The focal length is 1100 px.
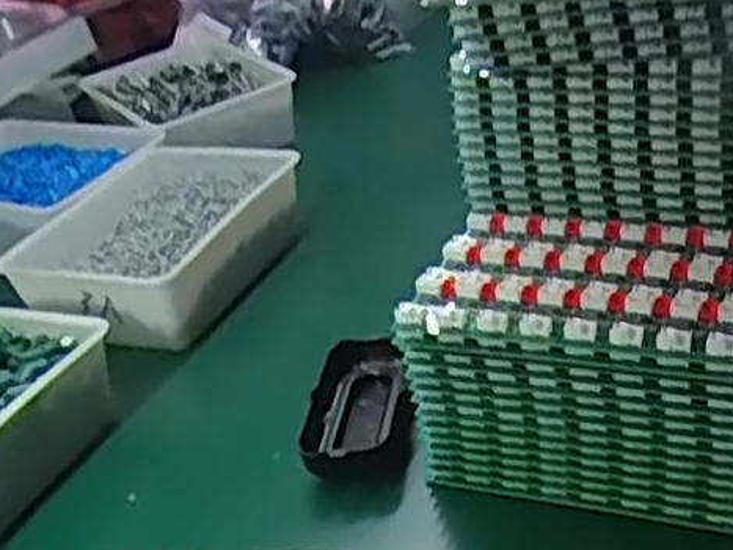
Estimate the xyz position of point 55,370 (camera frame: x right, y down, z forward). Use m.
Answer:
(-0.179, 0.056, 0.670)

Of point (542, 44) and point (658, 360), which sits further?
point (542, 44)

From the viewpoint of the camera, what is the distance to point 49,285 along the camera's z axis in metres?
0.777

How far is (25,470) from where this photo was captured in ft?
2.159

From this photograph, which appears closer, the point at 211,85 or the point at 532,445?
the point at 532,445

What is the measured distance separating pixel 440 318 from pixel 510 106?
128 mm

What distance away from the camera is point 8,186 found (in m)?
0.957

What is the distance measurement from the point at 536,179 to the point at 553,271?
0.069 metres

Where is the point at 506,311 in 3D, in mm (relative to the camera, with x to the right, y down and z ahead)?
(66, 17, 518)

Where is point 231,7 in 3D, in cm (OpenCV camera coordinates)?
(-14.4, -28.9, 122.3)

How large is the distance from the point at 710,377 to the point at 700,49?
15.9 centimetres

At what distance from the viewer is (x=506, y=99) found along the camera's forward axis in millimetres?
577

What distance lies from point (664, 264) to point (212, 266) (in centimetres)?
35.9

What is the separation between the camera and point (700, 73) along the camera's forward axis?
1.693 ft

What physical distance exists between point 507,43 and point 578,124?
0.189 feet

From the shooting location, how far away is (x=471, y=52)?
556 millimetres

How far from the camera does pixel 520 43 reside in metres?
0.541

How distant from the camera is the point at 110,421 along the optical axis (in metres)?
0.715

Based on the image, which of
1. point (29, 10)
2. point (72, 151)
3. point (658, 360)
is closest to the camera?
point (658, 360)

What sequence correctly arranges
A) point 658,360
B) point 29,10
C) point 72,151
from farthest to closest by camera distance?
point 29,10
point 72,151
point 658,360

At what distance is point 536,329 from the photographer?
0.502 metres

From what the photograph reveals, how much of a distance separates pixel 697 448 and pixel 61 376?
373mm

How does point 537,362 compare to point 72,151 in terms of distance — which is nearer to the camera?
point 537,362
